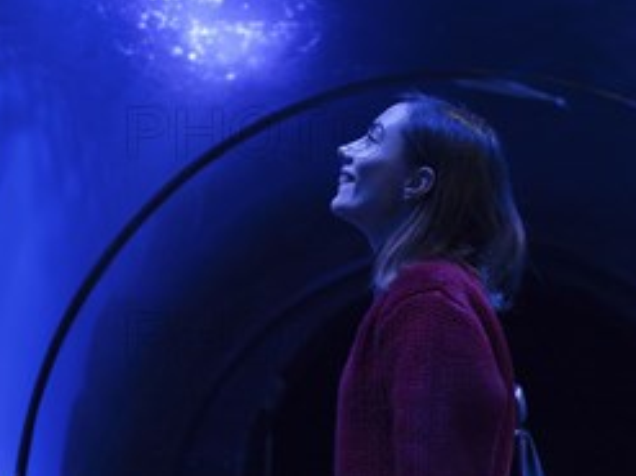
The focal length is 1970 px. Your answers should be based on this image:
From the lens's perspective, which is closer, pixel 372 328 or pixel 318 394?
pixel 372 328

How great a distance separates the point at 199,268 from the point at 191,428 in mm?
2070

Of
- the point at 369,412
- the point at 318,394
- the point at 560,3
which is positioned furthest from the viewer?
the point at 318,394

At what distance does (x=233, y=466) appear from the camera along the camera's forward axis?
649 inches

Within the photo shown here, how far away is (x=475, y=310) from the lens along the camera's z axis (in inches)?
163

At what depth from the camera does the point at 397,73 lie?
1348 cm

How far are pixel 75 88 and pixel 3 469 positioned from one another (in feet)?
8.67

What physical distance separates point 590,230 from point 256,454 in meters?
3.44

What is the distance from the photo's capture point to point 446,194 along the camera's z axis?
14.4ft

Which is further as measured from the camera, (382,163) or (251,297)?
(251,297)

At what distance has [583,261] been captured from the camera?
54.2 ft

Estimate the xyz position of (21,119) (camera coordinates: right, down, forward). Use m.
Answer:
(-1.68, -0.67, 11.23)

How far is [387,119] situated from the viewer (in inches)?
176

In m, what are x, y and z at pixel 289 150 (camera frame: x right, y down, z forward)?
(-0.20, -0.63, 14.19)

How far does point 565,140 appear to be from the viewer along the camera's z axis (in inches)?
576

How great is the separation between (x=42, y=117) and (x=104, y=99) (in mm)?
592

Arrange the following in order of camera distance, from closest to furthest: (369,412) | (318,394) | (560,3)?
(369,412) < (560,3) < (318,394)

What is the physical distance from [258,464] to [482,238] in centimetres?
1275

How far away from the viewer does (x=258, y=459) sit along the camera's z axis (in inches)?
669

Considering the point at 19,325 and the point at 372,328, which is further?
the point at 19,325

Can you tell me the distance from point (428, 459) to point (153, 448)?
12.2 m

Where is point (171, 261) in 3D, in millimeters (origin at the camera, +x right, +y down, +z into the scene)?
(-1064, 168, 14349)

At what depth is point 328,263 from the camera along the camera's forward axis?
16480 millimetres
